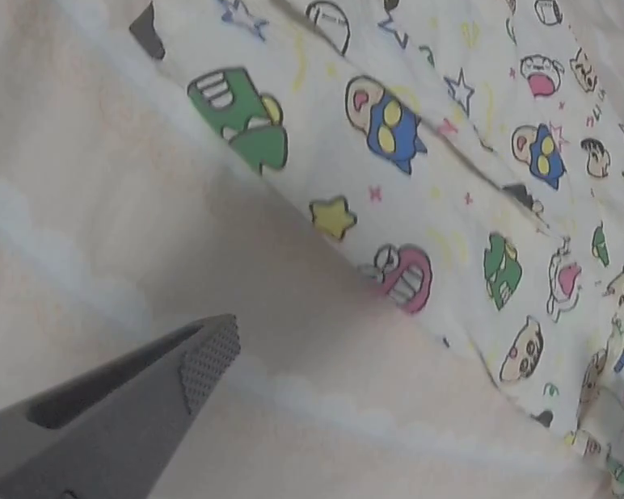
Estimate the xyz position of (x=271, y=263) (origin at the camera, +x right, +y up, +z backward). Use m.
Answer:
(-0.018, -0.006, -0.194)

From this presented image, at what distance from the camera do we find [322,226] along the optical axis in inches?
7.34

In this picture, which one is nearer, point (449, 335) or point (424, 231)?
point (424, 231)

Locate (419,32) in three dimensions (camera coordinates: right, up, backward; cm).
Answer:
(5.7, 12.2, -21.1)

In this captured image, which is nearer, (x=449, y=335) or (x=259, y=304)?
(x=259, y=304)

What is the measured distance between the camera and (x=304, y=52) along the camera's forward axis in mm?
170

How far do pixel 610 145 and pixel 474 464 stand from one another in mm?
287

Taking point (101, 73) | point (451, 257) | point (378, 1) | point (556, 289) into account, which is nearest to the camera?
point (101, 73)

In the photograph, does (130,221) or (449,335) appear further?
(449,335)

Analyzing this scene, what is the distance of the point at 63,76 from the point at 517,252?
0.268 metres

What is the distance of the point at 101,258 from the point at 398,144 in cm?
14.3

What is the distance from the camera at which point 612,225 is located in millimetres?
308

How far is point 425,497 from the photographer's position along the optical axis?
0.819ft

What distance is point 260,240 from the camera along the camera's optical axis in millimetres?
191

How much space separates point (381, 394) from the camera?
0.228 m

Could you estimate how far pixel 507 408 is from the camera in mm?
275

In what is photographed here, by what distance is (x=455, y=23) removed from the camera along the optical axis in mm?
222

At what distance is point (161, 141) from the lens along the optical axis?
0.169 meters

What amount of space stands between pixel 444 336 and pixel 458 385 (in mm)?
37

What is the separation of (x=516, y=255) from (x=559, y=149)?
103 millimetres

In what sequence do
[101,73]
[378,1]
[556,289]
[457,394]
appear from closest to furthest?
[101,73]
[378,1]
[457,394]
[556,289]

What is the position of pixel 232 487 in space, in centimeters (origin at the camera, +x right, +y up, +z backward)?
(-4.0, -11.1, -19.7)

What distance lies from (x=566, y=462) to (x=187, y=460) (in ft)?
0.997
